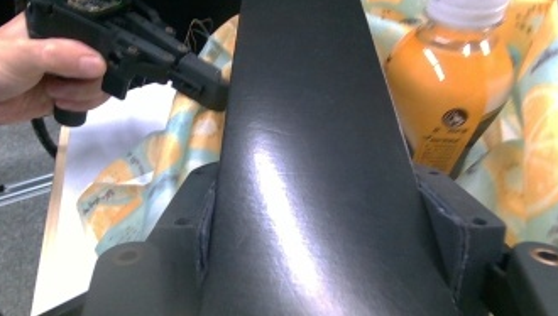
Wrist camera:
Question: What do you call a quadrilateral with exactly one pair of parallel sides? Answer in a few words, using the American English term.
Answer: A trapezoid

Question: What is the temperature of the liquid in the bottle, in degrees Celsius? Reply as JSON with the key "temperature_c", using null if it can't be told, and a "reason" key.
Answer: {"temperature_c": null, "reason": "A photo can't show how warm or cold the liquid is."}

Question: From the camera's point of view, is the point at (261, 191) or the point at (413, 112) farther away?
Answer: The point at (413, 112).

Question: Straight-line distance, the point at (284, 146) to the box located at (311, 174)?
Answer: Around 1.2 centimeters.

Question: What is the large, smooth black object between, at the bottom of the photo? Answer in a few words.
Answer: The gripper's two black jaws

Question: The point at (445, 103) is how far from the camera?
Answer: Around 16.2 centimeters.

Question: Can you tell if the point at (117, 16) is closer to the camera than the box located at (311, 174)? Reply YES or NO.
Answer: NO.

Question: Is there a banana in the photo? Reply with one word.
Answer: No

